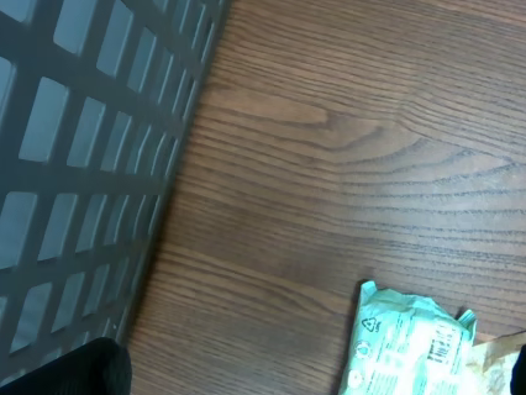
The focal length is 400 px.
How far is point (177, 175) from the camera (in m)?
0.29
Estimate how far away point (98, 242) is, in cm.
19.1
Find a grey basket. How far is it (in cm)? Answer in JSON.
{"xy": [62, 78], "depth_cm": 13.0}
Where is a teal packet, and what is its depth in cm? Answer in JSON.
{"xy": [410, 345], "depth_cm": 25.7}
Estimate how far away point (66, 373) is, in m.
0.08
